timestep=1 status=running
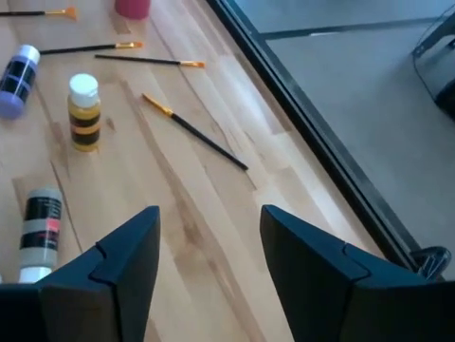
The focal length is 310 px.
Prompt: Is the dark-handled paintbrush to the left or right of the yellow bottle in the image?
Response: right

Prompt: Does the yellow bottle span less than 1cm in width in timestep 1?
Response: no

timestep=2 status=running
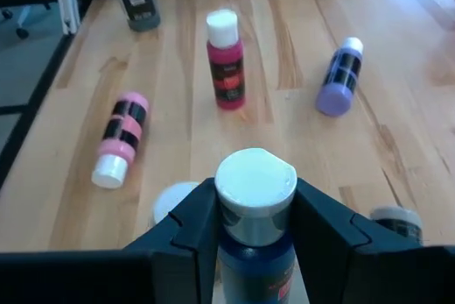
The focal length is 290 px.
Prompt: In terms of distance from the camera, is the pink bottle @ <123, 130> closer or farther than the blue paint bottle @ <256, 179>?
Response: farther

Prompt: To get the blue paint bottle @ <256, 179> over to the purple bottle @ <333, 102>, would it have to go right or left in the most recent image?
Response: right

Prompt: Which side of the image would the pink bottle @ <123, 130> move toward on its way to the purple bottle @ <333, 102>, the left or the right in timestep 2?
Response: right

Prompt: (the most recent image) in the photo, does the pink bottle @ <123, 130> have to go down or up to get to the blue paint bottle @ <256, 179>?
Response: down

